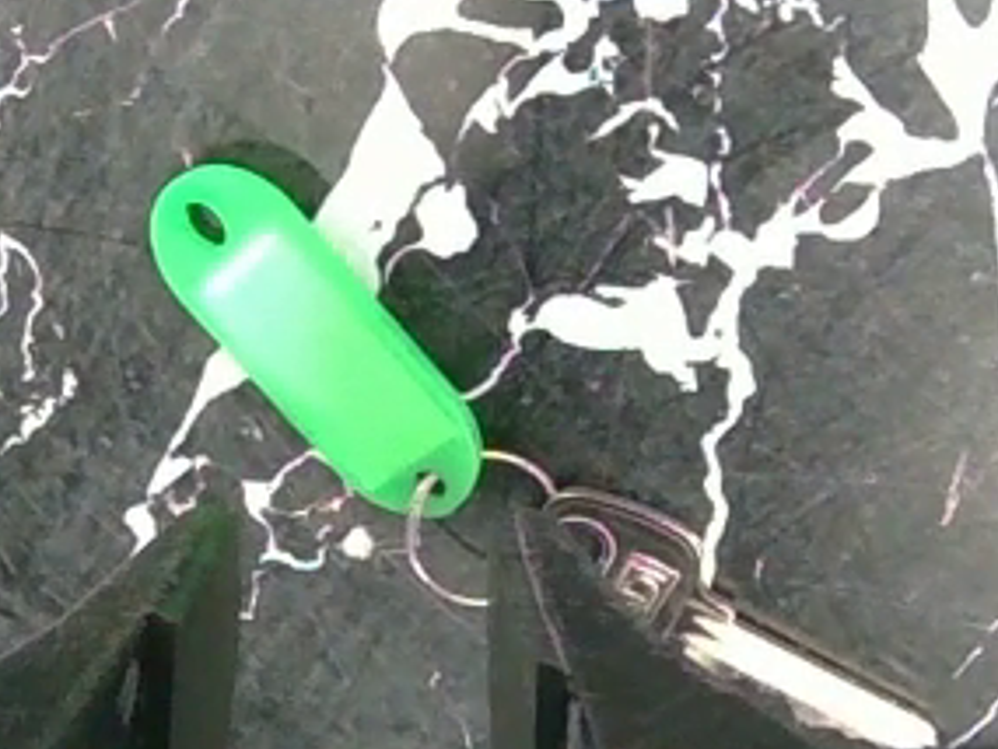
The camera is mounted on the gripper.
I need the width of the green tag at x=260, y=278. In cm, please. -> 1.6 centimetres
